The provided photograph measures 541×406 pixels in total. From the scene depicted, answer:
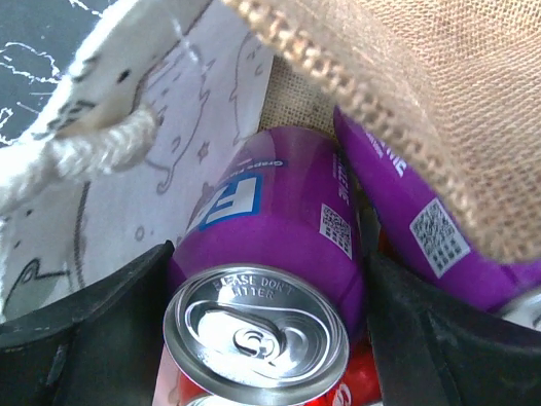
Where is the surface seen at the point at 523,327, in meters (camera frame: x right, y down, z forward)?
(0.047, 0.023, 0.074)

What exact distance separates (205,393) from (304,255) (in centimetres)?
7.9

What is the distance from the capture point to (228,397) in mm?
118

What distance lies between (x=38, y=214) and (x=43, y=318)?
21 millimetres

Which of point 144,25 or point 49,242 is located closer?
point 144,25

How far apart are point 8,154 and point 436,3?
6.13 inches

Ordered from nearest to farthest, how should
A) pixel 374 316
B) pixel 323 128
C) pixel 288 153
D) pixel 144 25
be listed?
pixel 144 25 < pixel 374 316 < pixel 288 153 < pixel 323 128

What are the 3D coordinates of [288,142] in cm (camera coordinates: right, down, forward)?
(0.7, -2.4, 16.1)

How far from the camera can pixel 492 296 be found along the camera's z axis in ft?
0.317

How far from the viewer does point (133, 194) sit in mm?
122

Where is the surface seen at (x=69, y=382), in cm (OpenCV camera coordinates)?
(-3.6, 3.2, 7.1)

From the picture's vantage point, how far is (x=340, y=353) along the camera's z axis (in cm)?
11.0

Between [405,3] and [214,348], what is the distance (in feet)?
0.462

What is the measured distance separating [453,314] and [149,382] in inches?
3.37

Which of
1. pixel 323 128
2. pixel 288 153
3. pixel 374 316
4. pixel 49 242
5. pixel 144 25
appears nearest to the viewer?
pixel 144 25

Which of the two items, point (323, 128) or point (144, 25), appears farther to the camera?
point (323, 128)

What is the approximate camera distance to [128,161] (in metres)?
0.078

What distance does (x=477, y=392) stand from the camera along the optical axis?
0.207ft

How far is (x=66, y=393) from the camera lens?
0.230 feet

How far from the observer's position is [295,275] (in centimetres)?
10.3

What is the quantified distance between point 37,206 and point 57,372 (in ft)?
0.105

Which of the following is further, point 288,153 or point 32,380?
point 288,153

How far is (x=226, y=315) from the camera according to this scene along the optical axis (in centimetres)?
10.8
